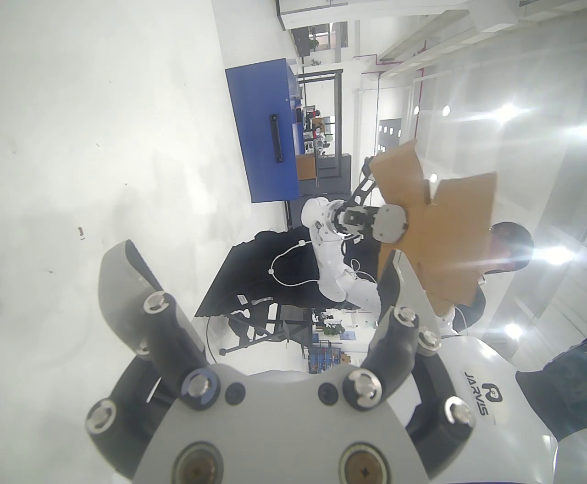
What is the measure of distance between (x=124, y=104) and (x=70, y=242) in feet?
0.568

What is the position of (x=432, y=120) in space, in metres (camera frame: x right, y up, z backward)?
(3.944, 3.249, -5.637)

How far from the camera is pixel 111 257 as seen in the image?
0.276 feet

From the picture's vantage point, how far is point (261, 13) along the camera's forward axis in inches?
138.82

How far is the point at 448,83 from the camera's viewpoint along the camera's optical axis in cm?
508.3

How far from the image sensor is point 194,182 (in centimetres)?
38.8

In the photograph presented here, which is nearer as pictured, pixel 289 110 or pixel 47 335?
pixel 47 335

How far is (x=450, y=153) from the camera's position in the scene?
500.7 cm

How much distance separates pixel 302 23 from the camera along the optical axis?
4.823 meters

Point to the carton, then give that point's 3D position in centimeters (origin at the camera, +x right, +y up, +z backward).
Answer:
(448, 220), at (20.2, 2.7, -26.4)

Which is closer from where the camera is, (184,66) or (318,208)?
(184,66)

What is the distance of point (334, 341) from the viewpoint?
590.5 centimetres

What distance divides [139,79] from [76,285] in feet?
0.857

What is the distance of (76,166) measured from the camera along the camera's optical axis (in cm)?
19.0

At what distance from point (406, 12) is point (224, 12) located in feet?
14.020

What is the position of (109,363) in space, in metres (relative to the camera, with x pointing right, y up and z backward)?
(-0.177, -0.122, -0.210)

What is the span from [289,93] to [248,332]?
180.7 centimetres

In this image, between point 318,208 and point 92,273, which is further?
point 318,208
